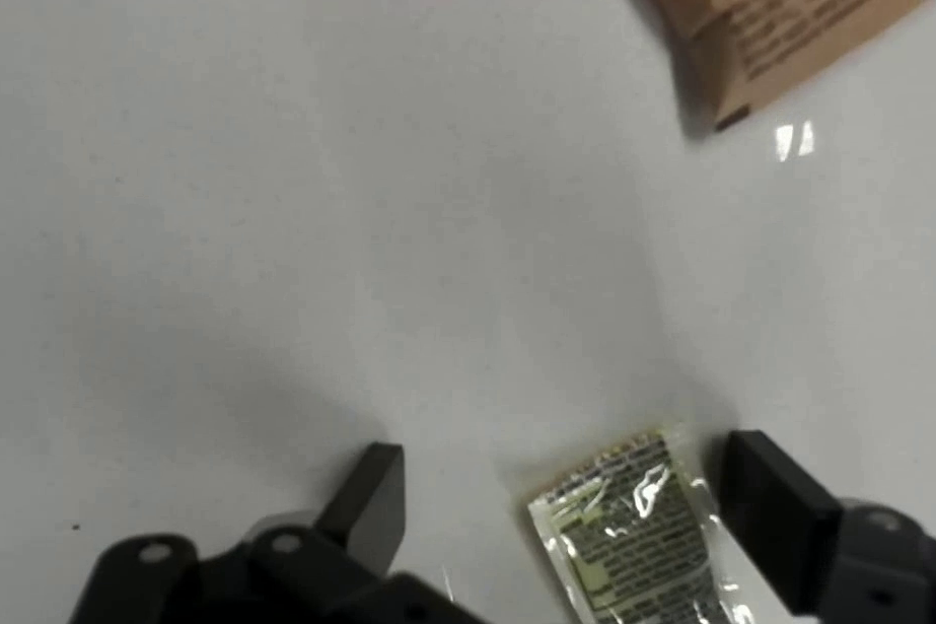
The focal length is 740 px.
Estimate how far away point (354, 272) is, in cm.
14.6
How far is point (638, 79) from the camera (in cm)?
14.4
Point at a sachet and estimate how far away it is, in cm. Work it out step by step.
Pixel: (634, 552)
Edge pixels: (554, 573), (709, 526)
Size in pixels = √((709 - 554)² + (573 - 526)²) = 162 px
True size ≈ 3.7 cm
Depth = focal length × true size / size in pixels = 740 × 3.7 / 162 = 16.9 cm
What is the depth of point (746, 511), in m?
0.154
